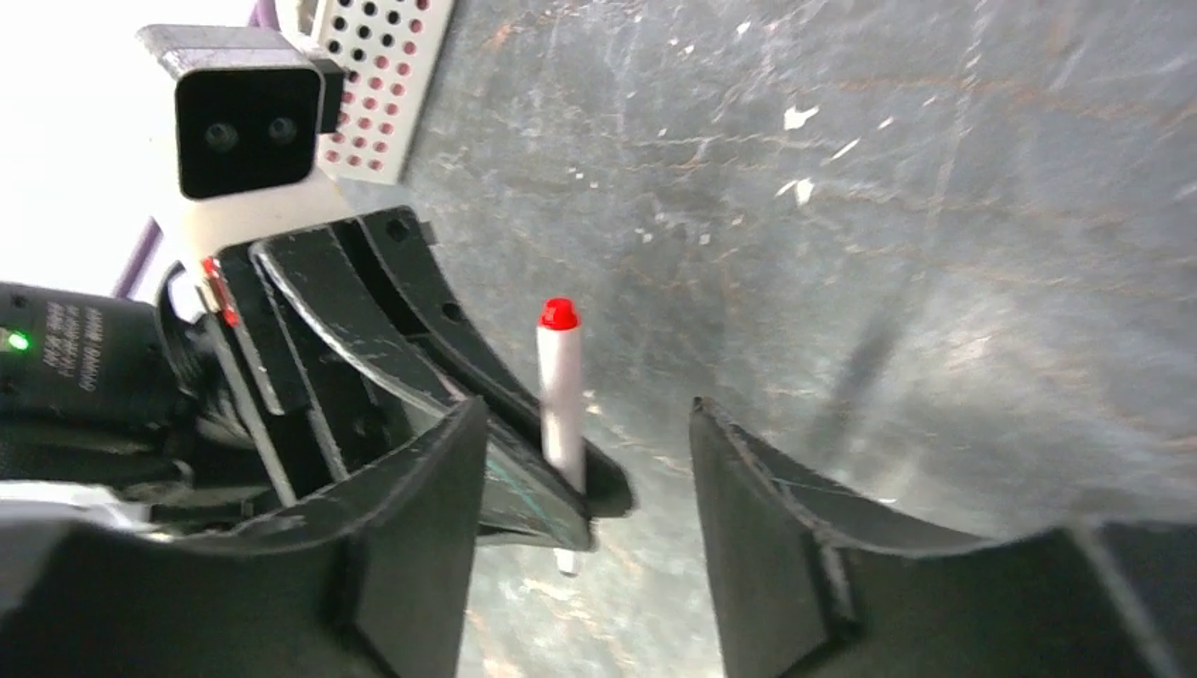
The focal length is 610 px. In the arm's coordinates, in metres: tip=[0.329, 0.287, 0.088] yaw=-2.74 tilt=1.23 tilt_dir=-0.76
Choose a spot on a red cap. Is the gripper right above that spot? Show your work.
Red cap: at (559, 318)
Where the gripper would land: (589, 409)
Offset right in the picture ≈ 0.005 m, after correcting for the viewing angle (in raw pixels, the point is left of the landing spot)
Offset up in the picture ≈ 0.021 m
Picture right, in the arm's axes = (cos(yaw), sin(yaw)) = (cos(-2.74), sin(-2.74)) = (-0.920, -0.391)
Picture up, in the arm's axes = (-sin(yaw), cos(yaw)) = (0.391, -0.920)
Move = offset right × picture right + offset up × picture up = 0.005 × (-0.920, -0.391) + 0.021 × (0.391, -0.920) = (0.004, -0.021) m
Target = tip + move = (0.329, 0.287) + (0.004, -0.021) = (0.333, 0.266) m
Length of the move = √(0.004² + (-0.021)²) = 0.021 m
Lined up (within 0.02 m)? 0.021 ≥ 0.02, so no
